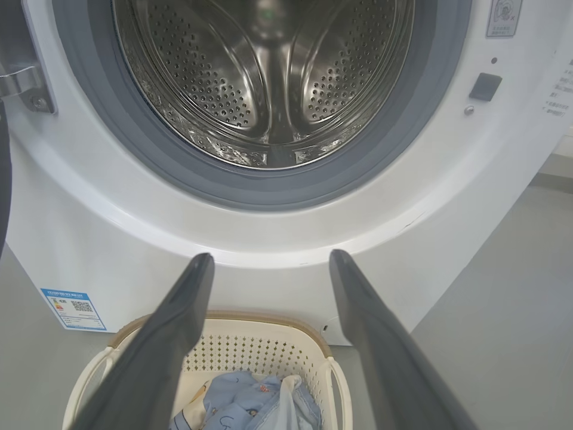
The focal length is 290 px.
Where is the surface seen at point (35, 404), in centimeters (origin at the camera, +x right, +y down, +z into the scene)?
(-35.6, 27.0, 39.1)

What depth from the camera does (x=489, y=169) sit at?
289 millimetres

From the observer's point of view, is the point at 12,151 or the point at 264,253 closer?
the point at 12,151

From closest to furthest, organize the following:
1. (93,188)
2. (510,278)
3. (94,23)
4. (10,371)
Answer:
(94,23), (93,188), (10,371), (510,278)

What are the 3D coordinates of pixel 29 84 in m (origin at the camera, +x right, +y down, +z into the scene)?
(-0.209, -0.106, 0.222)

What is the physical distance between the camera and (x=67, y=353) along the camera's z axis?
45.0 centimetres

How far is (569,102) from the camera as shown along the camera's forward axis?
0.807 ft

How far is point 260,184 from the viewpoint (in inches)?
12.86

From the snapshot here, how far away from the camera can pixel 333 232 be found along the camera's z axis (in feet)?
1.170

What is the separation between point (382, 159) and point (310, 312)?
253 mm

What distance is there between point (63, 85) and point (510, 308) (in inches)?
34.39

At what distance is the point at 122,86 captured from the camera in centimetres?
25.9

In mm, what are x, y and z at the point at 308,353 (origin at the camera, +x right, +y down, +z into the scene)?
(30, 191, 406)

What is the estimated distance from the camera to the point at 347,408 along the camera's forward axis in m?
0.320

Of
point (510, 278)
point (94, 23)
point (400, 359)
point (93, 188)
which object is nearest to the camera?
point (400, 359)

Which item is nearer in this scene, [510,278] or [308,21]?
[308,21]

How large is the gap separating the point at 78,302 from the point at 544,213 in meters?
1.355

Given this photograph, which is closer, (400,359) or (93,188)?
(400,359)

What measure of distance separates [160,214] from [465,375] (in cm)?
57.3

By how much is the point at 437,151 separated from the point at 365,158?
0.236 ft

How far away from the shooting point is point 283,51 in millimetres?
510

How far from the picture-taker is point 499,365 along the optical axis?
54.3 cm

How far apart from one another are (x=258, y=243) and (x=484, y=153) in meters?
0.260
